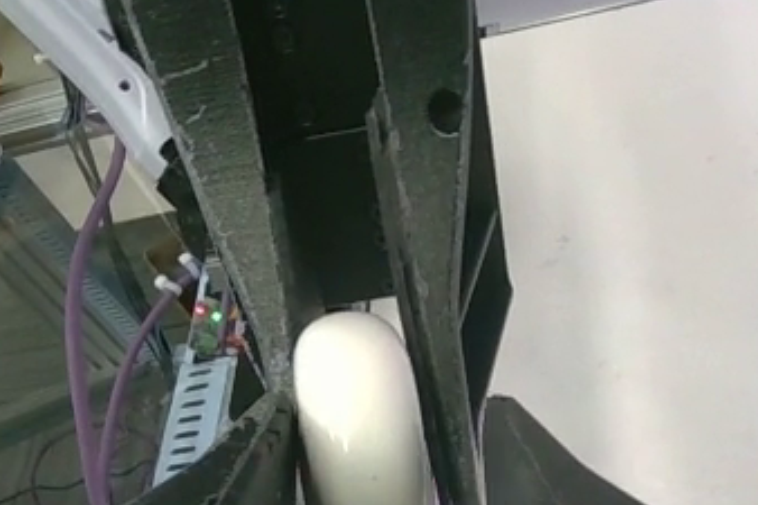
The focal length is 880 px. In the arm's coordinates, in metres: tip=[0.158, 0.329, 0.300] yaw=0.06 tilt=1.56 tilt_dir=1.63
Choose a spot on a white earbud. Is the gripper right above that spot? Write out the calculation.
White earbud: at (368, 494)
Spot straight below the gripper: (392, 412)
Offset right in the image: about -0.005 m
Offset up in the image: about -0.014 m
Image right, in the arm's axes = (cos(yaw), sin(yaw)) = (cos(0.06), sin(0.06)) = (0.998, 0.060)
Image up, in the arm's axes = (-sin(yaw), cos(yaw)) = (-0.060, 0.998)
Move = offset right * image right + offset up * image up = -0.005 * (0.998, 0.060) + (-0.014) * (-0.060, 0.998) = (-0.004, -0.014) m
Target = tip + move = (0.158, 0.329) + (-0.004, -0.014) = (0.154, 0.315) m
Length of the move = sqrt((-0.004)^2 + (-0.014)^2) = 0.015 m
Lined up (within 0.02 m)? 0.015 < 0.02, so yes
